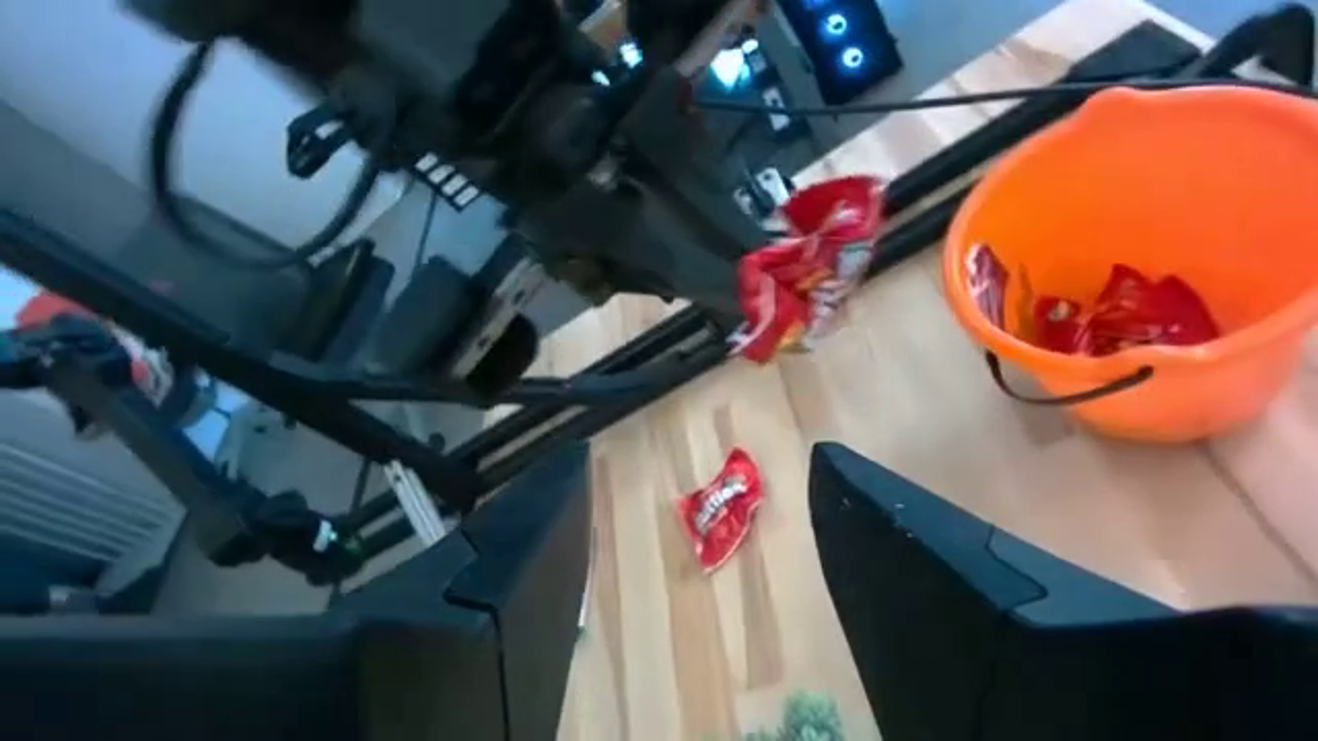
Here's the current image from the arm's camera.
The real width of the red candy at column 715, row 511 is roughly 47 mm.
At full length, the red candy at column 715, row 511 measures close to 73 mm.
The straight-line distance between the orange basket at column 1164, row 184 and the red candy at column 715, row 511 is 346 mm.
